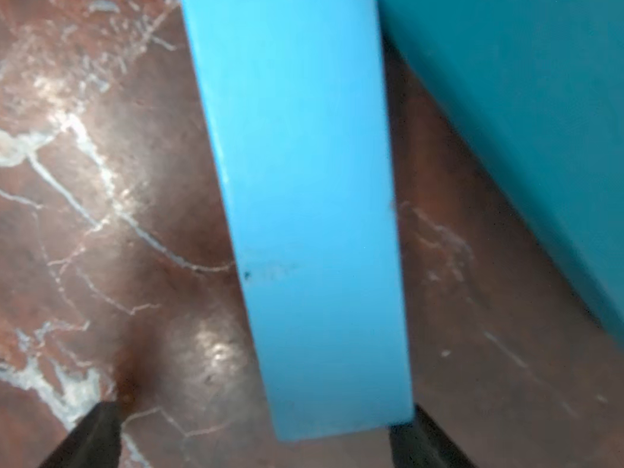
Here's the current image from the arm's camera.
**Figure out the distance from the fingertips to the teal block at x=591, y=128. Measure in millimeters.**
approximately 85 mm

